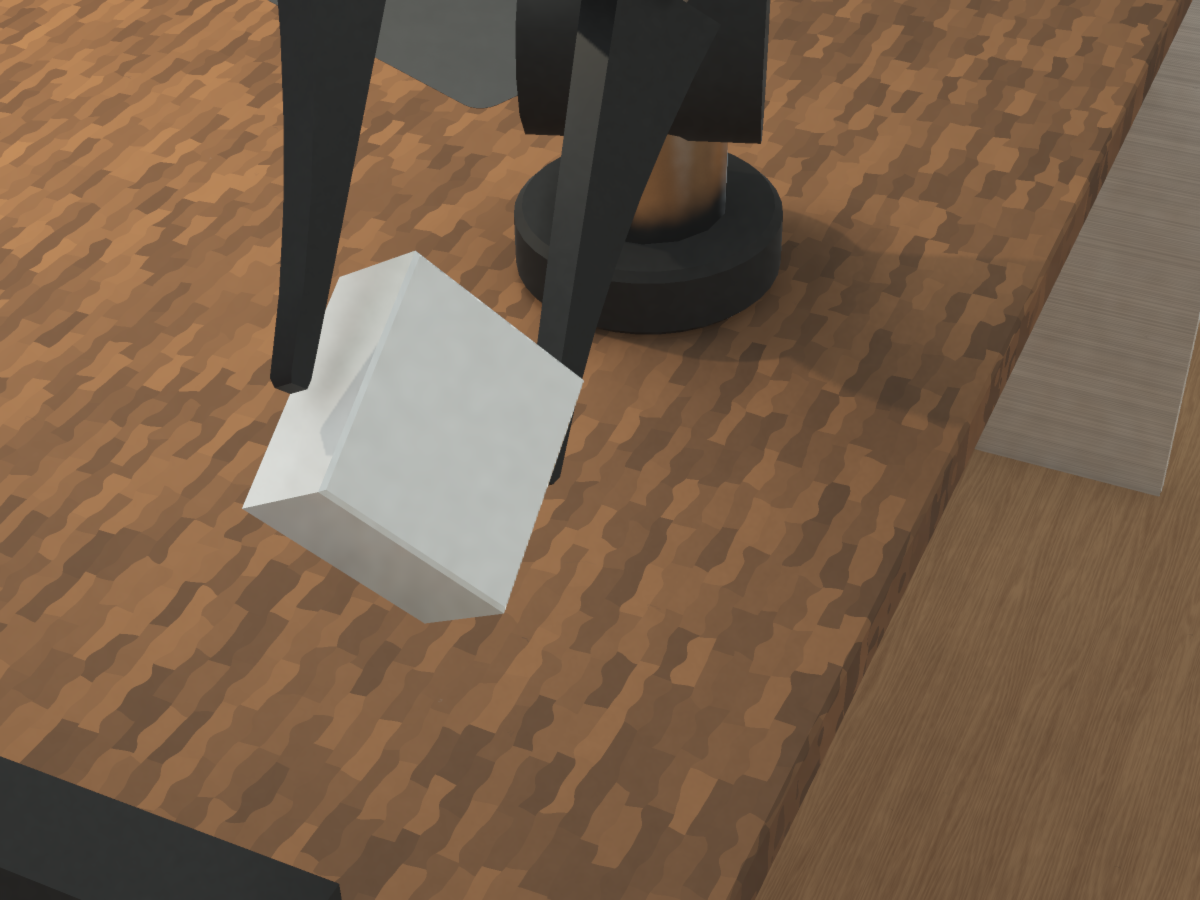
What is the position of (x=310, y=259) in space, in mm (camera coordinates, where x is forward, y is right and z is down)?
(354, -53, -35)

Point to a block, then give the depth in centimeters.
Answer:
(418,443), 35.4 centimeters

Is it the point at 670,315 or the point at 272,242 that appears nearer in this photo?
the point at 670,315

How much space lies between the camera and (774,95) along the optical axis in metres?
1.075

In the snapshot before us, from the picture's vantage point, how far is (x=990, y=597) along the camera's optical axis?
188.3 cm

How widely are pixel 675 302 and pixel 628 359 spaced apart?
3.4cm

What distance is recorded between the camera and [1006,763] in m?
1.717

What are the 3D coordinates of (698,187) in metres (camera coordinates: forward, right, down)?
(0.885, 0.045, -0.120)

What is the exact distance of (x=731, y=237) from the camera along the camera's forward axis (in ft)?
2.947

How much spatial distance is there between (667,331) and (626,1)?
47.7 centimetres

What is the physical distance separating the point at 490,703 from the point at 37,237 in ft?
1.325

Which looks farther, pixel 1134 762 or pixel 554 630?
pixel 1134 762

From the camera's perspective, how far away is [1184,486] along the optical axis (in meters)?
2.008

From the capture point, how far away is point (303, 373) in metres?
0.350

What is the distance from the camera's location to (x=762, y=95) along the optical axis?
32.98 inches

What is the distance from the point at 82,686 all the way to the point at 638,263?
31.5cm

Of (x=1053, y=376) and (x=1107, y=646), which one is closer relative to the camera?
(x=1107, y=646)

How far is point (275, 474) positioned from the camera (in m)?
0.353
